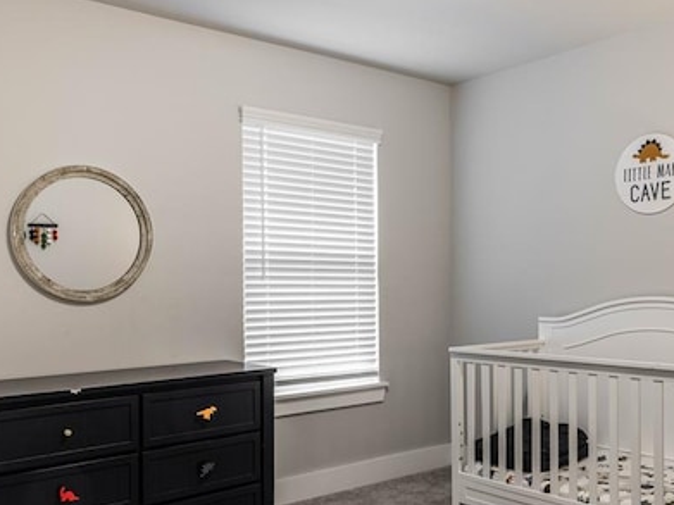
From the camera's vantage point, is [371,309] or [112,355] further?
[371,309]

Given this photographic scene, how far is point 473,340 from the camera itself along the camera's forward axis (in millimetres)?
4401

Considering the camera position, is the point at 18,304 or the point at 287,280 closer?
the point at 18,304

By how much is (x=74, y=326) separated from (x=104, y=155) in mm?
764

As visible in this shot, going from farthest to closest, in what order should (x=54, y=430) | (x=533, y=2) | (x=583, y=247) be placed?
(x=583, y=247) → (x=533, y=2) → (x=54, y=430)

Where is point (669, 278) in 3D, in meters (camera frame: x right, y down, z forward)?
(1.59, 0.12, 3.37)

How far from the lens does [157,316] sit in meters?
3.44

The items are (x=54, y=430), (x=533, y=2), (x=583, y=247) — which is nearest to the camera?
(x=54, y=430)

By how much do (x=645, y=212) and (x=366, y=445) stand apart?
1.98m

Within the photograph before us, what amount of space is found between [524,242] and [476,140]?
74cm

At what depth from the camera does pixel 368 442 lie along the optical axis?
13.5 feet

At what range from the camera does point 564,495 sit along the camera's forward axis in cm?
295

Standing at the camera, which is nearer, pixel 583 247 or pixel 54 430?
pixel 54 430

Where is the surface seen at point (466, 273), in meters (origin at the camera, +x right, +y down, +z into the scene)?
(0.81, 0.13, 4.46)

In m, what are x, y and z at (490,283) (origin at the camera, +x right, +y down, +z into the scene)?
(0.92, 0.19, 4.30)

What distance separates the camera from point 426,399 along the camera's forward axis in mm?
4420

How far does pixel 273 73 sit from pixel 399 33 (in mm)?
690

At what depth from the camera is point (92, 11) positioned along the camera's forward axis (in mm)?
3329

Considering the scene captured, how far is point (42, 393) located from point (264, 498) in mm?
1082

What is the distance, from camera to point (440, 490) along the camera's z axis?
12.9 feet

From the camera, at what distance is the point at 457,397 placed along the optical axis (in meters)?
3.43

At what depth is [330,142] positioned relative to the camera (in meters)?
4.04

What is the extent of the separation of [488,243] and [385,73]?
118cm
